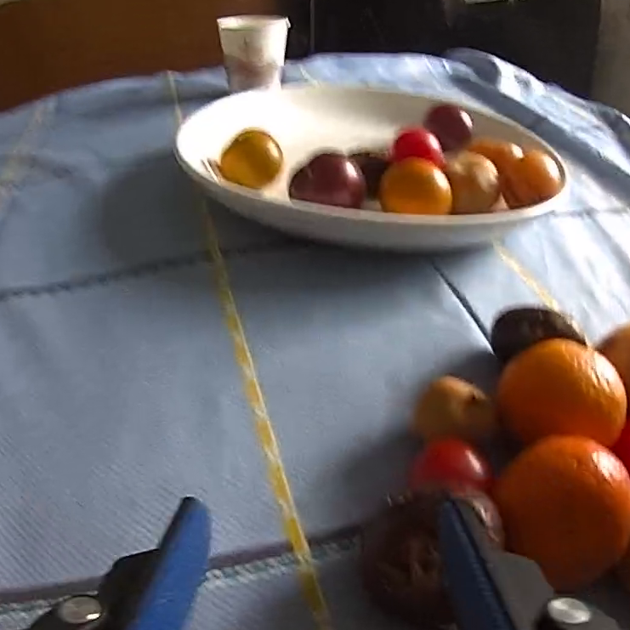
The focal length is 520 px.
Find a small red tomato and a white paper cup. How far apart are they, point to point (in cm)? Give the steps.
Small red tomato: at (450, 467), depth ≈ 15.1 cm
White paper cup: at (252, 41), depth ≈ 42.8 cm
Offset across the image ≈ 37.2 cm
Depth offset = 42.8 - 15.1 = 27.7 cm
Straight-line distance = √(offset across the image² + depth offset²) = √(37.2² + 27.7²) = 46.4 cm
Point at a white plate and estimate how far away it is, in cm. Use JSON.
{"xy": [309, 117], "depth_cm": 38.6}
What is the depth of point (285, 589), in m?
0.14
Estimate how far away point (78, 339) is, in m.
0.22
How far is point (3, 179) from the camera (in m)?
0.34
